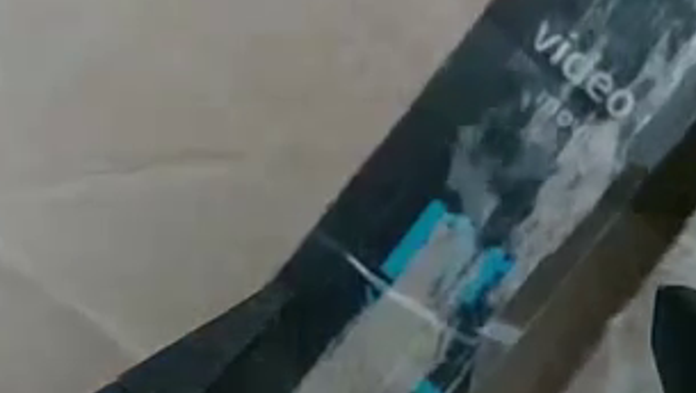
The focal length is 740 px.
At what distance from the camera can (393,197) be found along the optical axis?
108mm

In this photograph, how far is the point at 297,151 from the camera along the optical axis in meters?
0.108

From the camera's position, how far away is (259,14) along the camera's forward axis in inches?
4.27

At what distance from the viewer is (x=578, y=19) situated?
4.27 inches

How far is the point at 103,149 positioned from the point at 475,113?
0.053 meters

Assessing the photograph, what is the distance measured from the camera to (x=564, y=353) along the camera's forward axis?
0.111 m

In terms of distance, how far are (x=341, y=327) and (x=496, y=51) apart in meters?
0.047

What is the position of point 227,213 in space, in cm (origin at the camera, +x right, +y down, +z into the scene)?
(-1.7, 0.2, 10.6)

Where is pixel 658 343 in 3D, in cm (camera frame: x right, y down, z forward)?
(4.5, 2.1, 10.3)

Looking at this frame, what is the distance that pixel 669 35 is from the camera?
0.353 feet

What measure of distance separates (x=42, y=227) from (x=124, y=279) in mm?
13

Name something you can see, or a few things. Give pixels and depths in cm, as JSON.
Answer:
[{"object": "dark printed tape strip", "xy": [530, 58], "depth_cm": 10.9}]

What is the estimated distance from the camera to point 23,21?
108mm

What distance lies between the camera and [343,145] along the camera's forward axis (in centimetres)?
10.8
